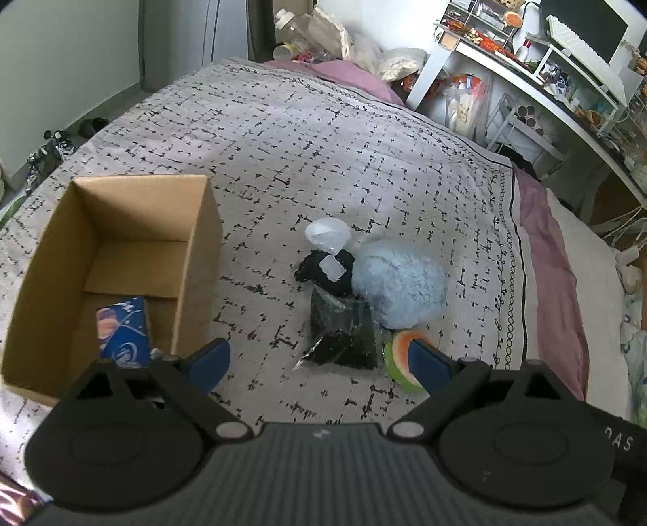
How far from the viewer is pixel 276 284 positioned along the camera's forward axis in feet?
0.97

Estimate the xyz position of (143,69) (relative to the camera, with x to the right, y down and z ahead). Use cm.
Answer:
(-97.3, -110.1, 117.1)

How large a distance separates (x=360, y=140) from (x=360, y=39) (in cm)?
57.0

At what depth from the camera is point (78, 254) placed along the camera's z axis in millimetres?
232

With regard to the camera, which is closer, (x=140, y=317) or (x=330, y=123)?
(x=140, y=317)

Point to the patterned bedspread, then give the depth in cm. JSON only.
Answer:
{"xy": [323, 134], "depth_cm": 47.4}

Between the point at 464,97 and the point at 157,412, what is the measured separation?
1077 mm

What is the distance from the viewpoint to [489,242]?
41.0 cm

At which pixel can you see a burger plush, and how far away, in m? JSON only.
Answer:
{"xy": [398, 356], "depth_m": 0.249}

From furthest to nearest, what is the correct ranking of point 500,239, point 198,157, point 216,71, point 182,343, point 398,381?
point 216,71 > point 500,239 > point 198,157 > point 398,381 > point 182,343

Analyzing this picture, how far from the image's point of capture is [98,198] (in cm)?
23.0

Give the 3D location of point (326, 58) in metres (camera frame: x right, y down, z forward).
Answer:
(0.017, -0.615, 0.720)

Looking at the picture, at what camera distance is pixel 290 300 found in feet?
0.95

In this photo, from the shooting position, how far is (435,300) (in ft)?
0.82

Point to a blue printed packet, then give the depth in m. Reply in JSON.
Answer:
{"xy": [123, 331], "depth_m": 0.211}

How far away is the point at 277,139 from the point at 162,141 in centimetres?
18.4

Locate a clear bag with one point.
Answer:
[339, 328]

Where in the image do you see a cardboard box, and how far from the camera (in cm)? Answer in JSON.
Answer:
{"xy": [194, 259], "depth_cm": 19.9}

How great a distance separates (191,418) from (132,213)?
0.26 metres

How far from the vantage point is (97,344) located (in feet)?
0.73

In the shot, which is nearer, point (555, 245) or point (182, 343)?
point (182, 343)

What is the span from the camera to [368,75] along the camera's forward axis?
670 millimetres
